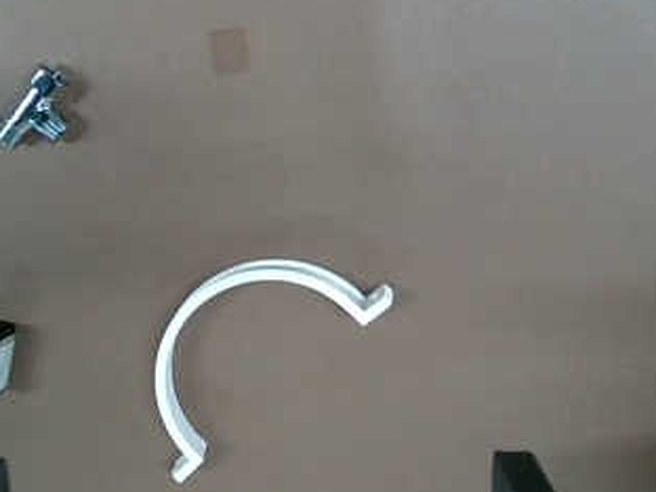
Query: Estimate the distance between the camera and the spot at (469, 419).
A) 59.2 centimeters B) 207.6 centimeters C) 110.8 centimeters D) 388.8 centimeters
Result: A
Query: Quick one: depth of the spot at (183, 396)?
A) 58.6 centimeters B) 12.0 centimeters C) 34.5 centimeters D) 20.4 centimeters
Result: A
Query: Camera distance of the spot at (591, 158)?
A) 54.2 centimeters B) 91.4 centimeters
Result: A
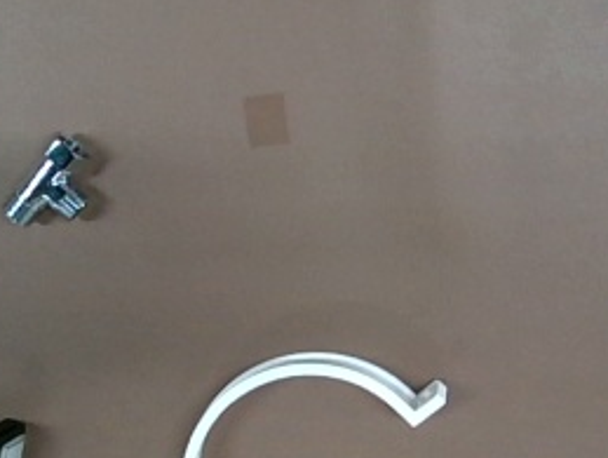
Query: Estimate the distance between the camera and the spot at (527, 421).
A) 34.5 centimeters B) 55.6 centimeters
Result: B
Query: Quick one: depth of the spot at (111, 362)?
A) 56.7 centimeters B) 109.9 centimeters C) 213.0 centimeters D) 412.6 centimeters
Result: A
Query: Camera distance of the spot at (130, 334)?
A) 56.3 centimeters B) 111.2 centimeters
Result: A
